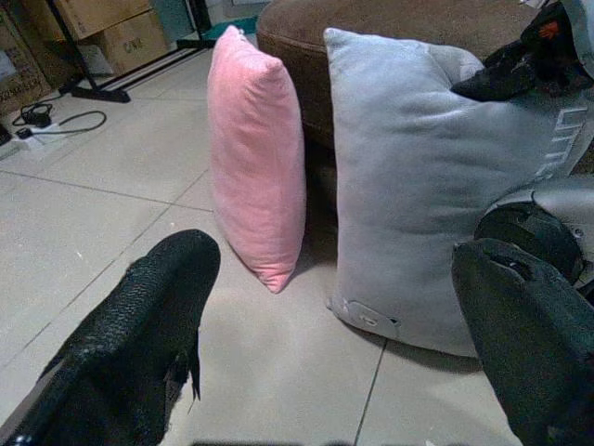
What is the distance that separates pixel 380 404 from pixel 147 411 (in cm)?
49.8

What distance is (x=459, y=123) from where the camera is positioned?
1.130 ft

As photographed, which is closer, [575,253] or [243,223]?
[575,253]

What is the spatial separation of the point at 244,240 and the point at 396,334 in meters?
0.297

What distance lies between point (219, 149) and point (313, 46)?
0.209 metres

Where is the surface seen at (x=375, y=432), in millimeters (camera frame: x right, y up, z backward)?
(91, -264, -476)

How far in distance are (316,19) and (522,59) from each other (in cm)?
29.7

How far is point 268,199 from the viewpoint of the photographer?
0.579 metres

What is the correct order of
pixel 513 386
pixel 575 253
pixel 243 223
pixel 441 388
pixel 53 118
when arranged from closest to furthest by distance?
pixel 513 386 < pixel 575 253 < pixel 441 388 < pixel 243 223 < pixel 53 118

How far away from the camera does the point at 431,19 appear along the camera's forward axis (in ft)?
1.366

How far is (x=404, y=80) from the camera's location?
366 millimetres

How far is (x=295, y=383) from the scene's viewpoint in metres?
0.538

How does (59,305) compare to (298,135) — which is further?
(59,305)

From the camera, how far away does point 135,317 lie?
0.209 feet

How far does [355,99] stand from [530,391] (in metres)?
0.366

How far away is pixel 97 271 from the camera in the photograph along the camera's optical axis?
0.767 m

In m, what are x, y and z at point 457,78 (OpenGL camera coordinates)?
(0.144, 0.135, -0.353)

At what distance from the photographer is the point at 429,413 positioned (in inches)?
19.08

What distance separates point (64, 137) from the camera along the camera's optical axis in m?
1.351

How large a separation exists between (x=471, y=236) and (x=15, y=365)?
2.370 ft

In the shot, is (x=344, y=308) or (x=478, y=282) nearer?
(x=478, y=282)

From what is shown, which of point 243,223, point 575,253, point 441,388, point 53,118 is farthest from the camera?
point 53,118

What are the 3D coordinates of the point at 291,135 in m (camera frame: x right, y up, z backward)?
(-0.015, 0.117, -0.508)
